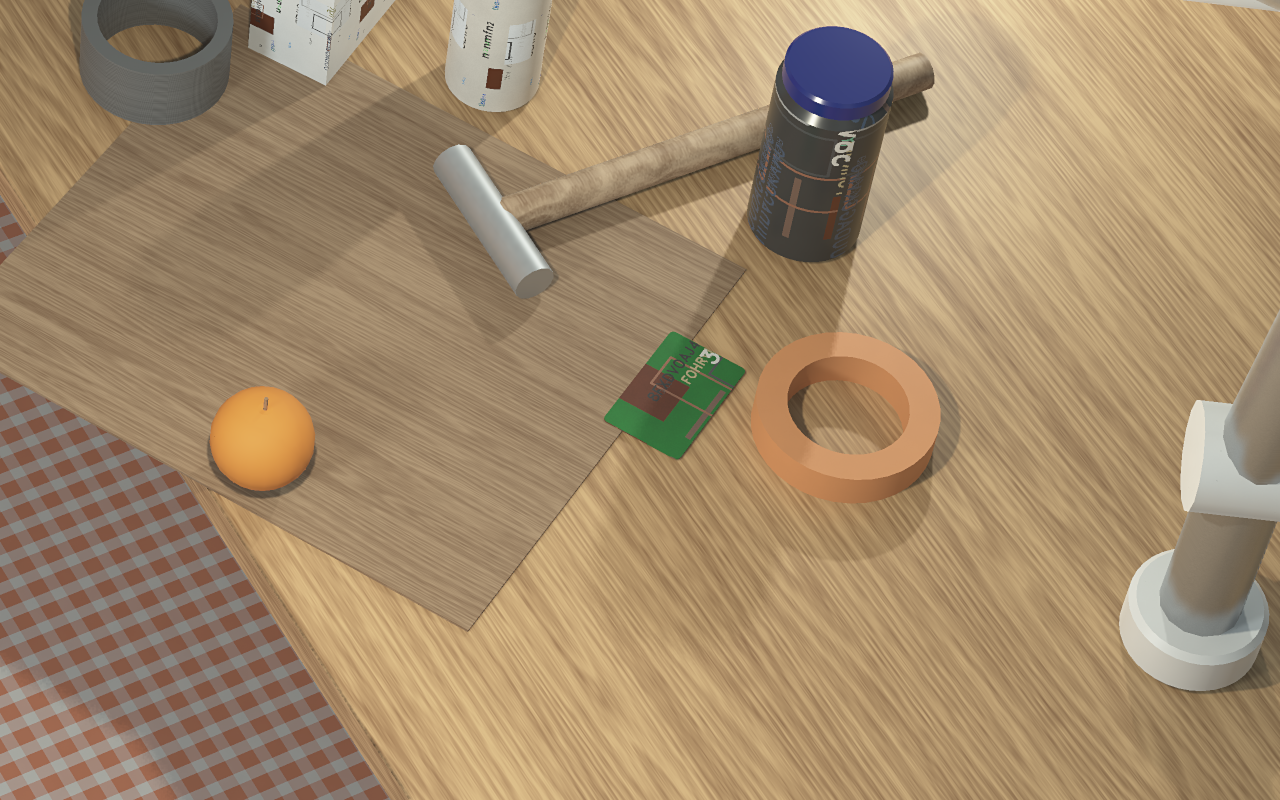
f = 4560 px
depth of the hammer @ (x=605, y=182) (cm): 288
the surface at (x=785, y=281) z-depth (cm): 288
the card @ (x=674, y=395) observed depth (cm): 281
dist the hammer @ (x=605, y=182) to the card @ (x=674, y=395) (cm): 16
